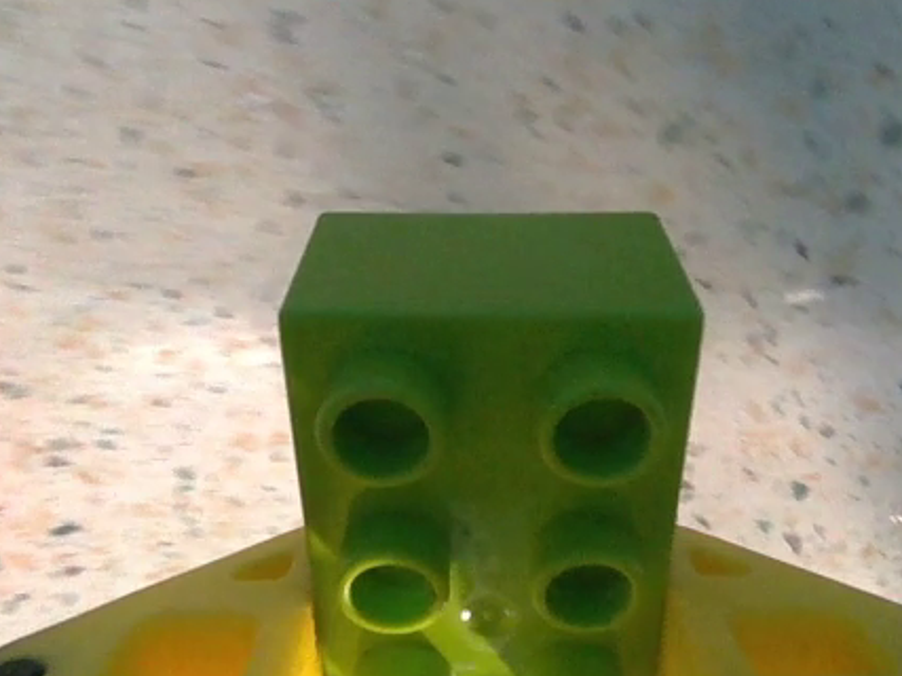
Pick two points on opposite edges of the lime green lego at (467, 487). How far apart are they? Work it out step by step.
Physical size: about 3.2 cm
Edge pixels: (301, 487), (677, 487)
Apparent size = 677 - 301 = 376 px
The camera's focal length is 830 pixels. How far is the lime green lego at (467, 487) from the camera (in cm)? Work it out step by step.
Distance from the camera = focal length * physical size / apparent size = 830 * 3.2 / 376 = 7.1 cm
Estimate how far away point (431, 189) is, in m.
0.117
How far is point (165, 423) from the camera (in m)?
0.135
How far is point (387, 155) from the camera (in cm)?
11.6
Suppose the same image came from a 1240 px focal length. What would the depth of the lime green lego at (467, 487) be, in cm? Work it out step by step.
Distance from the camera = focal length * physical size / apparent size = 1240 * 3.2 / 376 = 10.6 cm
